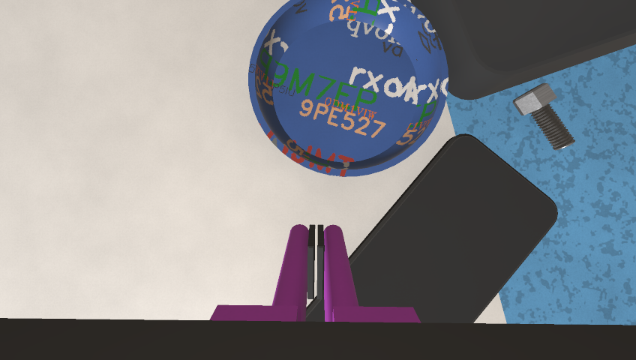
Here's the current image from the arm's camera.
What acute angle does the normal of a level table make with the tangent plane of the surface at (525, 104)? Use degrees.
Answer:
~30°.
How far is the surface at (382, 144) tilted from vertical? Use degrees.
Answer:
~90°.
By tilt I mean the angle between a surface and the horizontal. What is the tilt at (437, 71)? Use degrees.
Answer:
~84°.
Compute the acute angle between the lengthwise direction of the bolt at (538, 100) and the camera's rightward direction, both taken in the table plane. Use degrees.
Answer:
~59°.
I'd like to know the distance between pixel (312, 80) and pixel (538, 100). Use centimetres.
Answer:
~11.8 cm.
